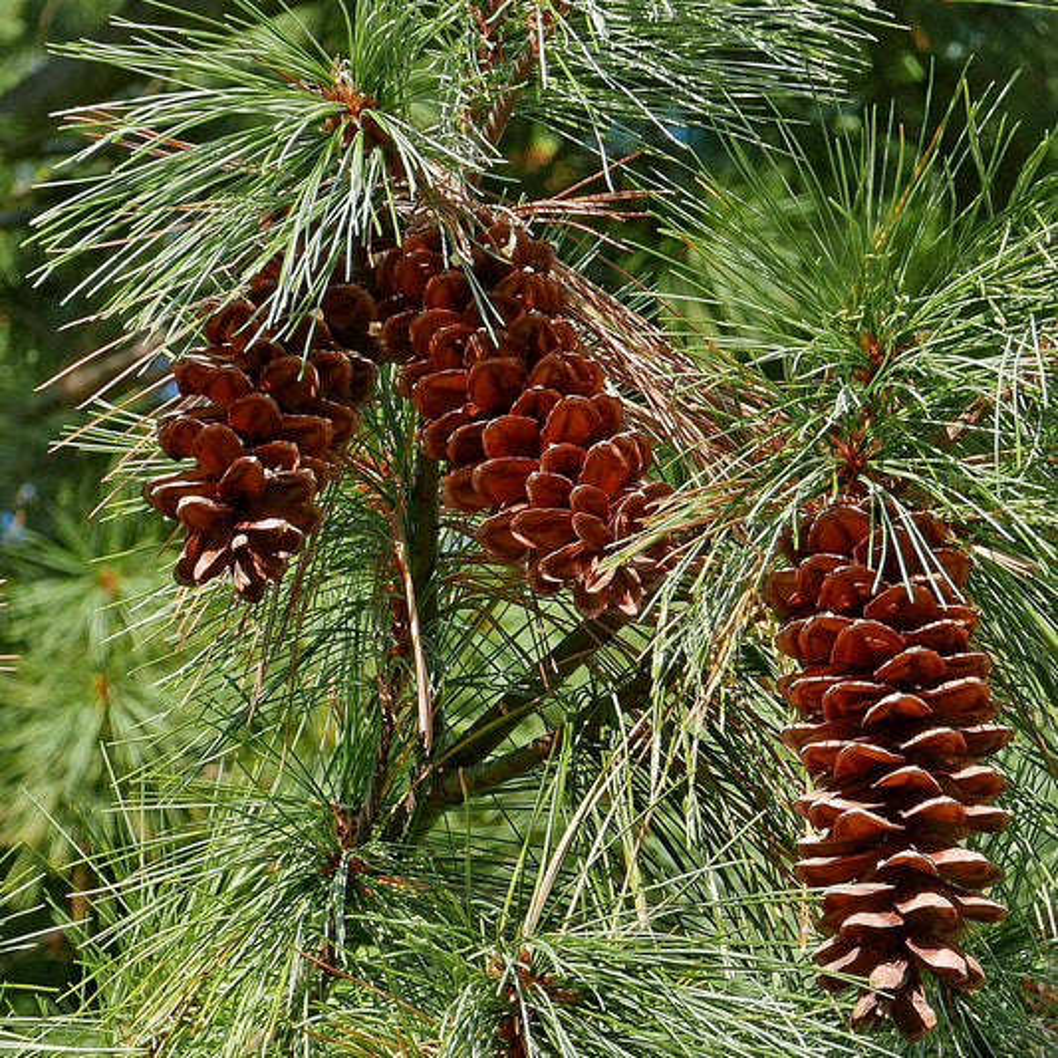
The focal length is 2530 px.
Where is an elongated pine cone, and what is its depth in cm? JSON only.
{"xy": [892, 755], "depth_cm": 70.3}
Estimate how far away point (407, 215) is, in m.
0.824
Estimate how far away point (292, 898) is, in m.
0.868
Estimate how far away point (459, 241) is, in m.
0.812
